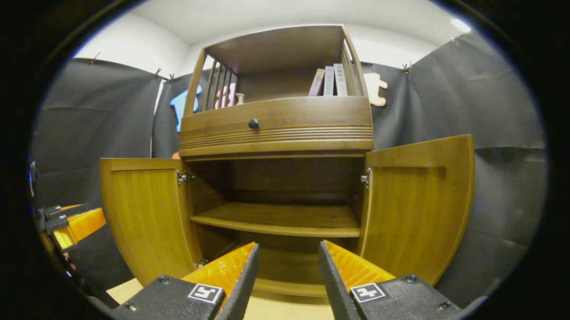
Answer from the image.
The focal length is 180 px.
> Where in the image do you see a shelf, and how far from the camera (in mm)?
(277, 218), 561 millimeters
